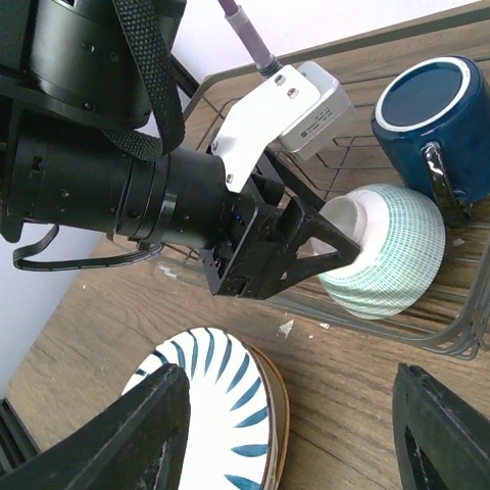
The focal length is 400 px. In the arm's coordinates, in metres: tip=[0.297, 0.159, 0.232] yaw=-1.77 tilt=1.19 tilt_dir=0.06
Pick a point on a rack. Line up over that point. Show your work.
Rack: pixel (442, 334)
Going straight down, the gripper lands: below the image
Offset right in the image: about 0.020 m
Offset up in the image: about 0.050 m
Image right, in the arm's axes = (cos(yaw), sin(yaw)) = (cos(-1.77), sin(-1.77)) = (-0.198, -0.980)
Image up, in the arm's axes = (-sin(yaw), cos(yaw)) = (0.980, -0.198)
Move = offset right * image right + offset up * image up = 0.020 * (-0.198, -0.980) + 0.050 * (0.980, -0.198) = (0.045, -0.029) m
Goal = tip + move = (0.297, 0.159) + (0.045, -0.029) = (0.342, 0.130) m
Distance to move = sqrt(0.045^2 + (-0.029)^2) = 0.054 m
Lined up to begin with (within 0.02 m)? 0.054 >= 0.02, so no
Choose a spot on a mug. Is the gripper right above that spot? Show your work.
Mug: pixel (437, 123)
Going straight down, the gripper lands: below the image
Offset right in the image: about 0.049 m
Offset up in the image: about 0.200 m
Image right, in the arm's axes = (cos(yaw), sin(yaw)) = (cos(-1.77), sin(-1.77)) = (-0.198, -0.980)
Image up, in the arm's axes = (-sin(yaw), cos(yaw)) = (0.980, -0.198)
Move = offset right * image right + offset up * image up = 0.049 * (-0.198, -0.980) + 0.200 * (0.980, -0.198) = (0.186, -0.088) m
Goal = tip + move = (0.297, 0.159) + (0.186, -0.088) = (0.483, 0.071) m
Distance to move = sqrt(0.186^2 + (-0.088)^2) = 0.206 m
Lined up (within 0.02 m)? 0.206 >= 0.02, so no
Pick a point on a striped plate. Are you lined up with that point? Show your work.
Striped plate: pixel (231, 438)
Going straight down, the gripper lands: below the image
Offset right in the image: about -0.169 m
Offset up in the image: about 0.041 m
Image right, in the arm's axes = (cos(yaw), sin(yaw)) = (cos(-1.77), sin(-1.77)) = (-0.198, -0.980)
Image up, in the arm's axes = (-sin(yaw), cos(yaw)) = (0.980, -0.198)
Move = offset right * image right + offset up * image up = -0.169 * (-0.198, -0.980) + 0.041 * (0.980, -0.198) = (0.074, 0.158) m
Goal = tip + move = (0.297, 0.159) + (0.074, 0.158) = (0.371, 0.317) m
Distance to move = sqrt(0.074^2 + 0.158^2) = 0.174 m
Lined up (within 0.02 m)? 0.174 >= 0.02, so no
